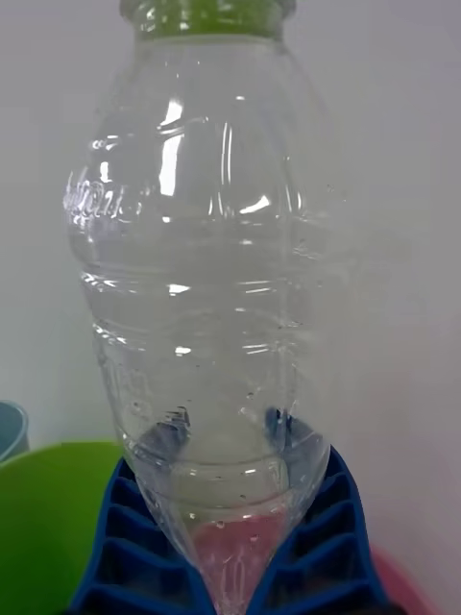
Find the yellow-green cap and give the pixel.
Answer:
[206,13]

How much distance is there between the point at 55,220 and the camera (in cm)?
41.3

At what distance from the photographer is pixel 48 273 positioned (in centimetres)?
43.5

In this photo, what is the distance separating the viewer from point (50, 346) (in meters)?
0.465

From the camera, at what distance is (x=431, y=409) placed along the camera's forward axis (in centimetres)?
39.1

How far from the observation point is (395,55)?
0.326 metres

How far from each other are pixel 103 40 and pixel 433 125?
31.2 cm

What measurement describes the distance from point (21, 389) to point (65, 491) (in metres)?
0.213

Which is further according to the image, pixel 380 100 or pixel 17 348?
pixel 17 348

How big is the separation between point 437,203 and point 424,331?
0.121m

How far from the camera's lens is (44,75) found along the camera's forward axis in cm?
37.8

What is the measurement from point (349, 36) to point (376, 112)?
73mm

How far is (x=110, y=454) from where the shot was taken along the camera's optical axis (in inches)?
13.33

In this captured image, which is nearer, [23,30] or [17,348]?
[23,30]

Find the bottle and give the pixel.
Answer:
[206, 288]

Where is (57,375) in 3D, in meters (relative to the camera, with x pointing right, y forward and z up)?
(-0.213, 0.472, -0.081)

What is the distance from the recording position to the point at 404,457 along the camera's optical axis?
42.3 centimetres

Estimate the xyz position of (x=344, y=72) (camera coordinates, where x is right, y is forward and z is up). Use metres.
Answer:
(0.103, 0.328, 0.209)

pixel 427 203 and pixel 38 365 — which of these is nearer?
pixel 427 203
